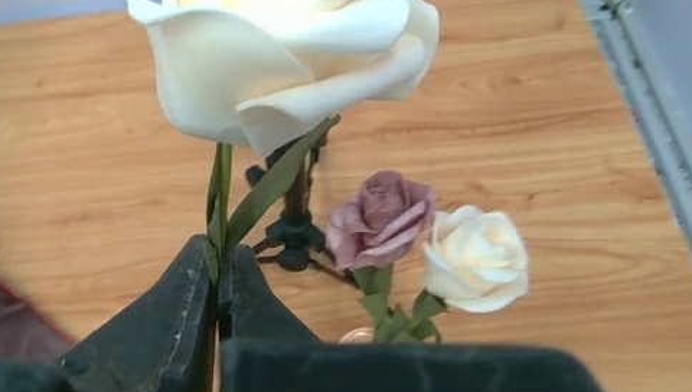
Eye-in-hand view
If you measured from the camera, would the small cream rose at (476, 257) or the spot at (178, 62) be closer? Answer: The spot at (178, 62).
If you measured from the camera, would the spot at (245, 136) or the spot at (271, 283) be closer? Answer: The spot at (245, 136).
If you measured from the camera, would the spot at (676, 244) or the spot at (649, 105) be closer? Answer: The spot at (676, 244).
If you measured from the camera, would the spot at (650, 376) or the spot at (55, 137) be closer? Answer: The spot at (650, 376).
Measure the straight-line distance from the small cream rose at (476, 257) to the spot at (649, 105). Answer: 43.3cm.
